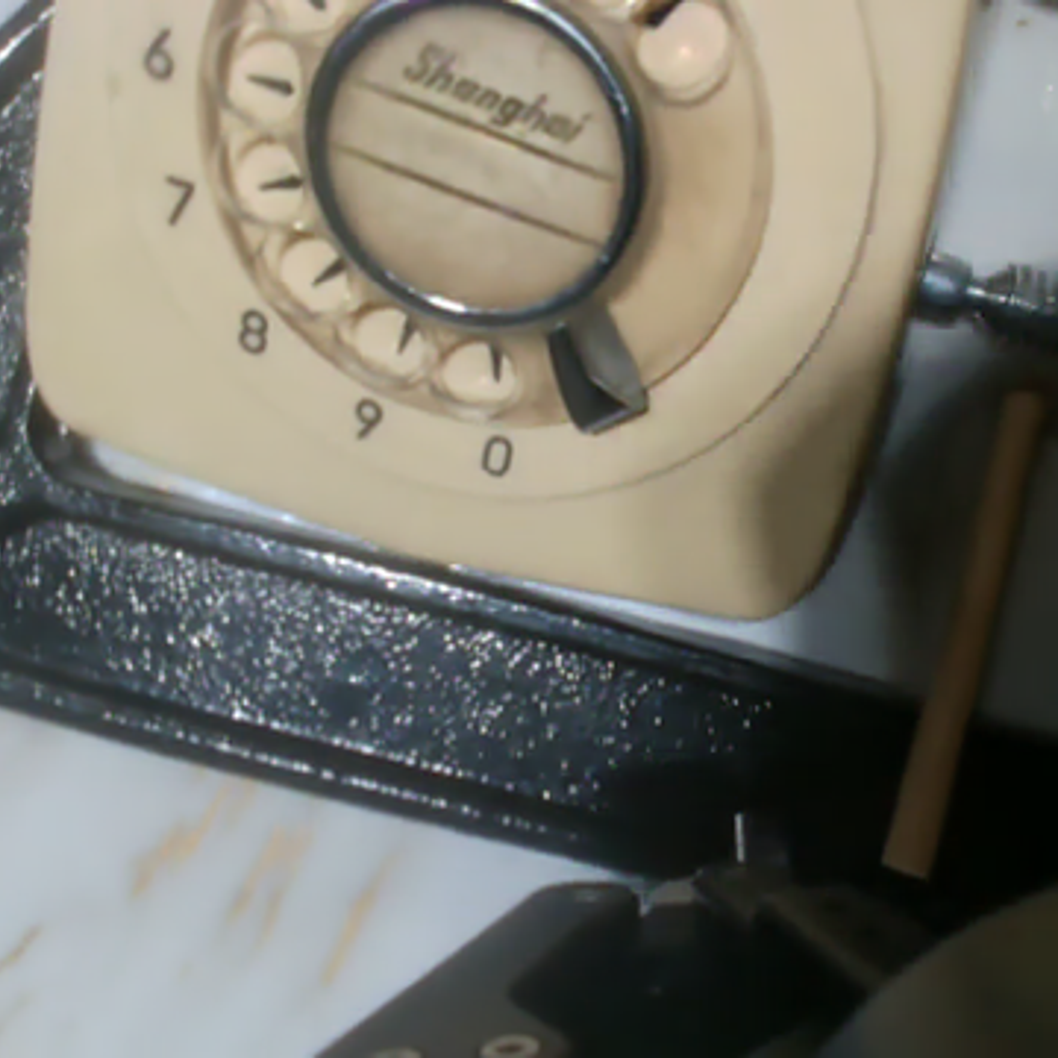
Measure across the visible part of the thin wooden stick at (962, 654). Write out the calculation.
Real size: about 9.6 cm
Endpoints: (905, 871), (1033, 391)
Size in pixels = sqrt((1033 - 905)^2 + (871 - 391)^2) = 497 px
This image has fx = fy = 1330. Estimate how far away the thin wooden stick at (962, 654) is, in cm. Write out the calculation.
Depth = focal length * real size / size in pixels = 1330 * 9.6 / 497 = 25.7 cm
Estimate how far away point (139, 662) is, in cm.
24.6
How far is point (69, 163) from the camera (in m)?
0.20
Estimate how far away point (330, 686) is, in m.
0.25
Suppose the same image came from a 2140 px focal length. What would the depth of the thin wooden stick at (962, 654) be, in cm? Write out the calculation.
Depth = focal length * real size / size in pixels = 2140 * 9.6 / 497 = 41.3 cm
